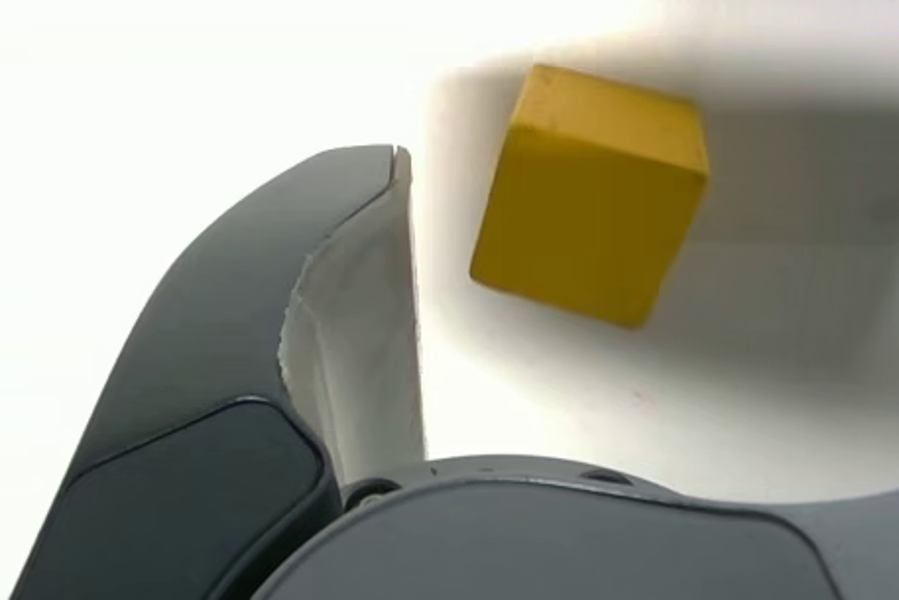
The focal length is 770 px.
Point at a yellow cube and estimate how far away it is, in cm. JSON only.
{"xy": [589, 191], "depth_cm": 15.6}
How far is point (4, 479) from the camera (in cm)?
33.4
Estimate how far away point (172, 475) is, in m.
0.068
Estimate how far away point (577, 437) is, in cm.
23.9
